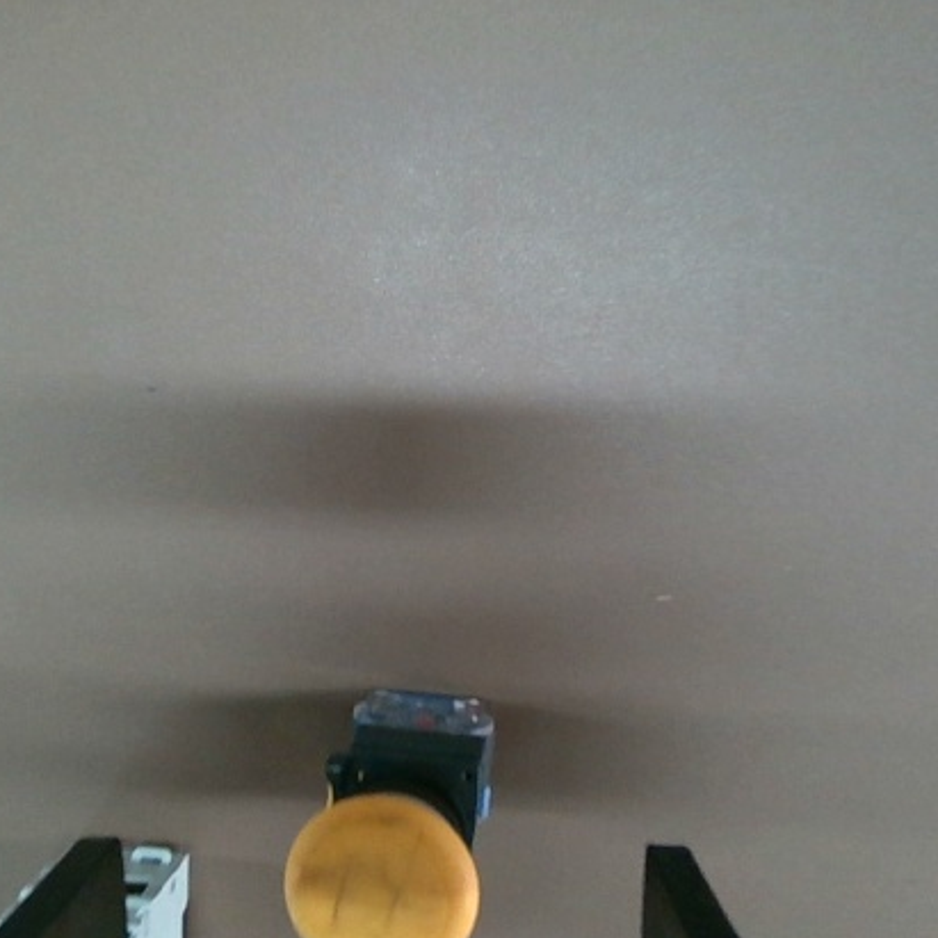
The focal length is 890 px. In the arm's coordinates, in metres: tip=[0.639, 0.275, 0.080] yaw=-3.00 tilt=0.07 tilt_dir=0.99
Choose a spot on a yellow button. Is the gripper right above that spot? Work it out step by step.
Yellow button: pixel (382, 884)
Spot straight below the gripper: (396, 849)
Gap right in the image ≈ -0.003 m
Gap up in the image ≈ -0.007 m
Image right, in the arm's axes = (cos(yaw), sin(yaw)) = (cos(-3.00), sin(-3.00)) = (-0.990, -0.141)
Image up, in the arm's axes = (-sin(yaw), cos(yaw)) = (0.141, -0.990)
Move = gap right × image right + gap up × image up = -0.003 × (-0.990, -0.141) + (-0.007) × (0.141, -0.990) = (0.002, 0.007) m
Target = tip + move = (0.639, 0.275) + (0.002, 0.007) = (0.641, 0.282) m
Distance to move = √(0.002² + 0.007²) = 0.007 m
Lined up (within 0.02 m)? 0.007 < 0.02, so yes
